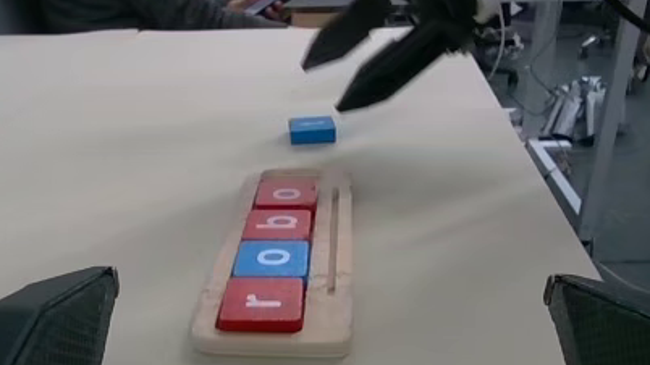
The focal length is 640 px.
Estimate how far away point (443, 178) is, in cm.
37.1
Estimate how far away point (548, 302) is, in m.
0.107
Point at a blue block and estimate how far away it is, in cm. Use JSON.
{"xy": [261, 259], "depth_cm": 27.1}
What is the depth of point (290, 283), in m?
0.254
